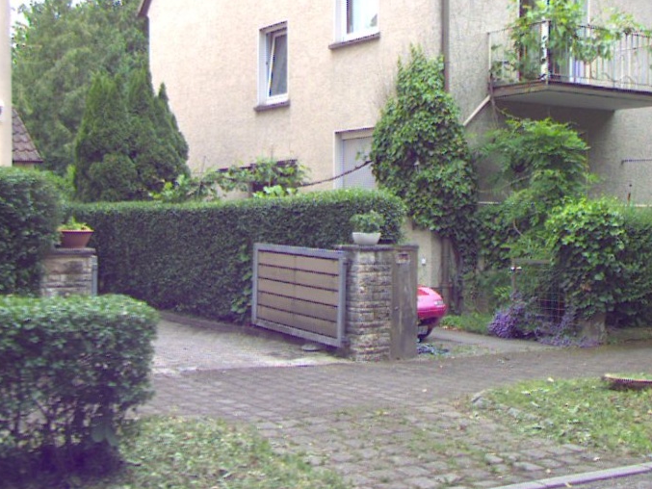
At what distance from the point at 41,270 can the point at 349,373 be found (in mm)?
3099

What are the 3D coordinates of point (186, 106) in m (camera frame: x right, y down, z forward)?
(-3.24, -3.06, 21.58)

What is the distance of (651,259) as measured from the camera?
1406 centimetres

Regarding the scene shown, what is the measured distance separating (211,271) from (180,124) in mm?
8873

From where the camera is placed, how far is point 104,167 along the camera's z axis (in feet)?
57.3

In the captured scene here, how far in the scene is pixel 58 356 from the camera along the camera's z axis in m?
5.05

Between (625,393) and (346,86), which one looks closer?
(625,393)

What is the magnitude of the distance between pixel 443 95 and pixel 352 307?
18.8ft

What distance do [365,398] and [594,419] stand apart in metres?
1.78

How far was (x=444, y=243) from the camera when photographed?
15751mm

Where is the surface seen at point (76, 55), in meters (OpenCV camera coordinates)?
(-7.75, -5.65, 28.76)

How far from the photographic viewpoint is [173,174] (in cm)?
1493

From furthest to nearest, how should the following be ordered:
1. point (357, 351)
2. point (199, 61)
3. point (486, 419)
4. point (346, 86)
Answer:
1. point (199, 61)
2. point (346, 86)
3. point (357, 351)
4. point (486, 419)

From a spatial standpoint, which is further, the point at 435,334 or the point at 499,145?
the point at 499,145

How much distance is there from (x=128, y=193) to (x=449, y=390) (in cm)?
1056

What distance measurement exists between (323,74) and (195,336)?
24.7ft

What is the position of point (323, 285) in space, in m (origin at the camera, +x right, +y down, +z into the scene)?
(-0.05, 0.44, 10.88)

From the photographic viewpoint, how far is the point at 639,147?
61.8 feet

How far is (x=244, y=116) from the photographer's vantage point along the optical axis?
774 inches

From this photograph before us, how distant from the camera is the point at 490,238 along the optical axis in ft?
50.3

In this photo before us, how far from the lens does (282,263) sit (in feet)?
38.6

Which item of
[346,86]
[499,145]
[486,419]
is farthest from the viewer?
[346,86]
